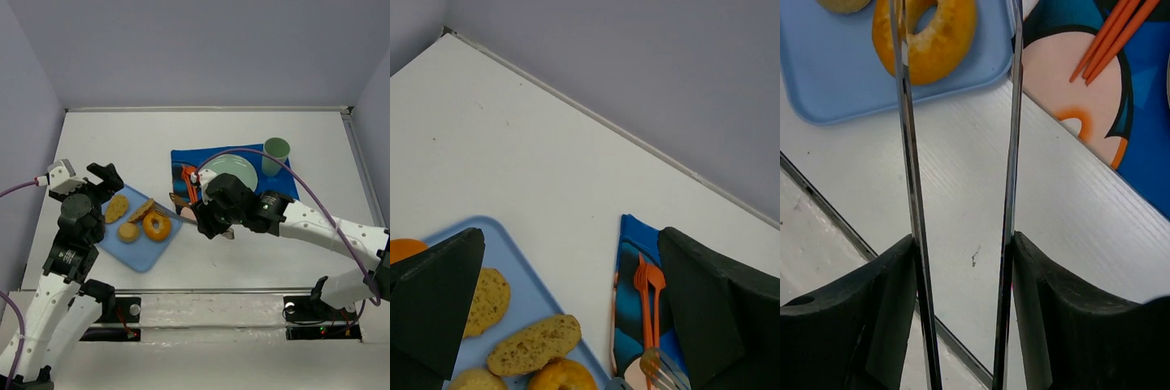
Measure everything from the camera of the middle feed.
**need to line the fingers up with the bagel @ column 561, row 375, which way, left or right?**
Left.

